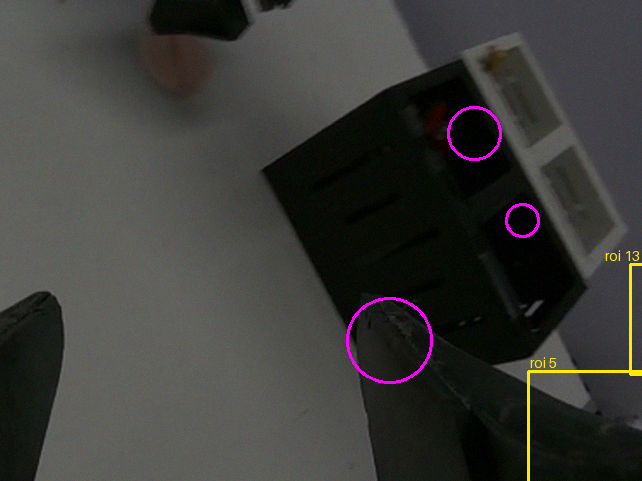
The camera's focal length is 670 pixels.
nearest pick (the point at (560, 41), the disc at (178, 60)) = The disc at (178, 60)
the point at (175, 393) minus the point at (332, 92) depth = -19.8 cm
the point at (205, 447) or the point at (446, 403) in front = The point at (446, 403)
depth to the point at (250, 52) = 54.2 cm
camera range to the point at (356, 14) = 66.3 cm
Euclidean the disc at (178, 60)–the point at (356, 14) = 25.3 cm
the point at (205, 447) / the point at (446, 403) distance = 34.1 cm
